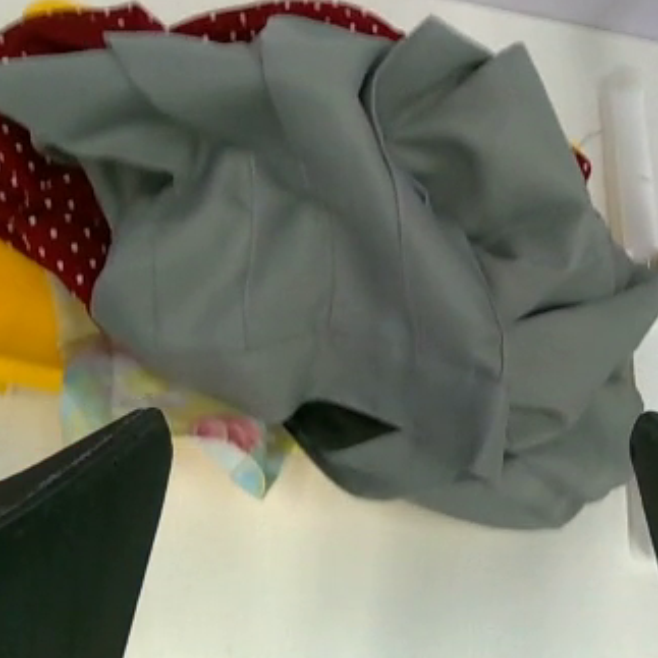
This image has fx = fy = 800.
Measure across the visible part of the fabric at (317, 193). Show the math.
Real size ≈ 17.0 cm
Edge pixels: (269, 420), (352, 33)
Size in the image = √((352 - 269)² + (420 - 33)²) = 396 px
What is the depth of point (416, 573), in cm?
46.4
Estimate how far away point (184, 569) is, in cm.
44.2
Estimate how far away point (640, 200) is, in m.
0.584
